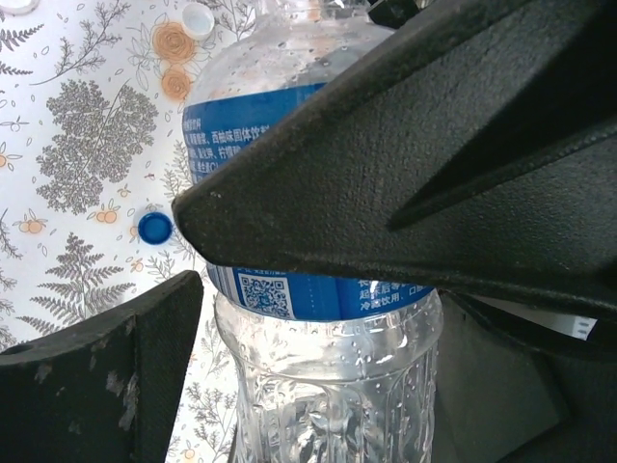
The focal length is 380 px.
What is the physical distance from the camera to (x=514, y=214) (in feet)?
0.197

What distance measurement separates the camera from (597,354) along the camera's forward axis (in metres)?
0.069

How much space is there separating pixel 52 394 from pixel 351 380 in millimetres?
64

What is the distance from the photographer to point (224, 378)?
0.380 metres

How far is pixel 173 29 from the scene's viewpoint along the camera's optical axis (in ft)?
1.198

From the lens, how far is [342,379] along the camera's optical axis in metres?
0.094

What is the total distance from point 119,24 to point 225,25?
100 millimetres

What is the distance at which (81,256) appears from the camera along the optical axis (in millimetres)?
337

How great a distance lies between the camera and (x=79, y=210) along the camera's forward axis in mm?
337

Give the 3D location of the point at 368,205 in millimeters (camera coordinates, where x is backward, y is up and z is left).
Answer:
(-61, 4, -10)

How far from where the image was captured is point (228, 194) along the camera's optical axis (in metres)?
0.060

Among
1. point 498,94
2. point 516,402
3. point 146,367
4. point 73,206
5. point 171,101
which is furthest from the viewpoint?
point 171,101

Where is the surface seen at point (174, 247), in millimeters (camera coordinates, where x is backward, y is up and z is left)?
(-365, -15, 126)

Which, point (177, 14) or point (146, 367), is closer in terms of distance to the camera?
point (146, 367)

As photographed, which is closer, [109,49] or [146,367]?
[146,367]

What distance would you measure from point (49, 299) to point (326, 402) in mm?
327

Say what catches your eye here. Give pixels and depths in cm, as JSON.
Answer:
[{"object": "blue-labelled bottle", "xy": [328, 338], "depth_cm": 9.2}]
